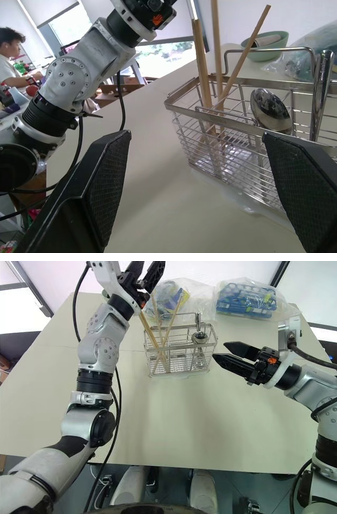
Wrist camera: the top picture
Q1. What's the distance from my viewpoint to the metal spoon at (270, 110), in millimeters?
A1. 173 millimeters.

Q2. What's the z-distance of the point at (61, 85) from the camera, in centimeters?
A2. 24.0 centimeters.

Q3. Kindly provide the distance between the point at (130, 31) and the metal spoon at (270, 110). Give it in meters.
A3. 0.171 meters.

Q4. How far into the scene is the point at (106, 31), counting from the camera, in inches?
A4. 9.2 inches.

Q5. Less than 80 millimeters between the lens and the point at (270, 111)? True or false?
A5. False.

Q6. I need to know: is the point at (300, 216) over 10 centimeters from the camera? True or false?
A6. False.

